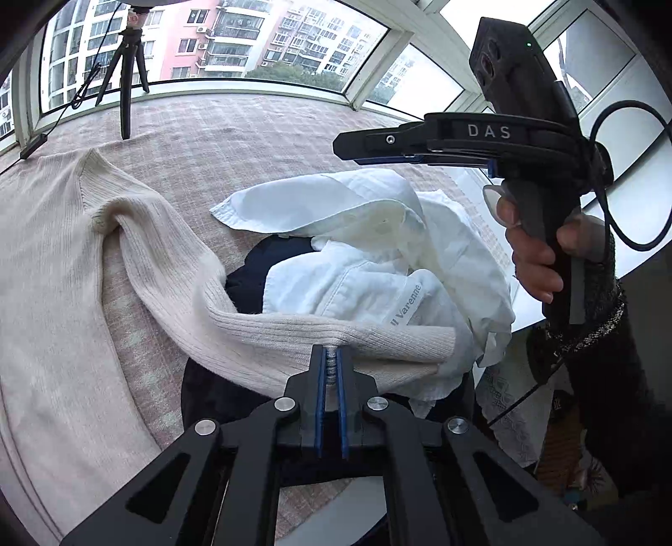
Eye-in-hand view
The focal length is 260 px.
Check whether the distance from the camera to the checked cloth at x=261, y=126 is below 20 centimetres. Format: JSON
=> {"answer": false}
